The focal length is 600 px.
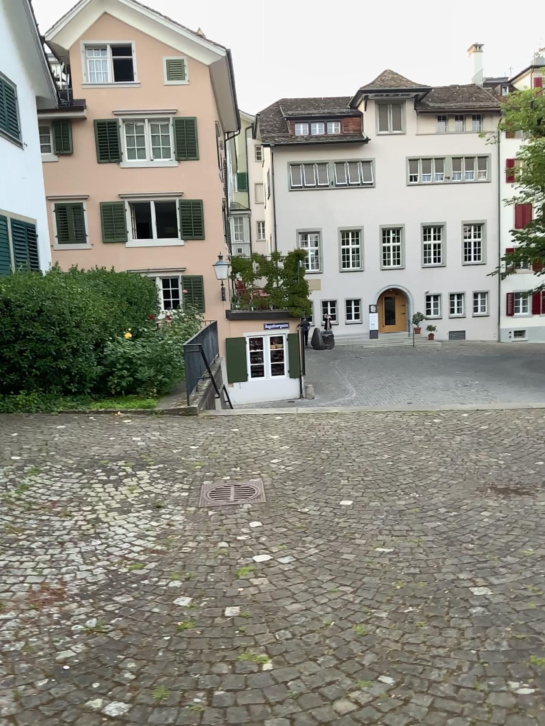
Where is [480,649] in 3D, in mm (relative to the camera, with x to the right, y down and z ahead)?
(943, 1321, 2766)

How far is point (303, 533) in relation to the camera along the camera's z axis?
14.4ft

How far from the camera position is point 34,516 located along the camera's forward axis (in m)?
4.68

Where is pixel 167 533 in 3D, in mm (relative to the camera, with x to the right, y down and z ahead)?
(-774, 1257, 4406)

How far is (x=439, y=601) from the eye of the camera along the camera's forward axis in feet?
10.6

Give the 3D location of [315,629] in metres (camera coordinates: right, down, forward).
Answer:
(0.21, 1.33, 3.00)

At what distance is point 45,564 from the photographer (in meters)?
3.87

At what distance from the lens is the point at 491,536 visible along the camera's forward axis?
4137 millimetres

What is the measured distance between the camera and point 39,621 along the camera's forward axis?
3143 millimetres

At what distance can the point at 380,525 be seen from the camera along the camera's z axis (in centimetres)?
447

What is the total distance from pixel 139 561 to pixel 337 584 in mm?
1304

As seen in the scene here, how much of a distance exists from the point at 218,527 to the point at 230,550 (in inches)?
17.9

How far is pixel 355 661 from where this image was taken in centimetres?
270

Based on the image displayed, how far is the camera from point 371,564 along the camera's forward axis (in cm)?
378
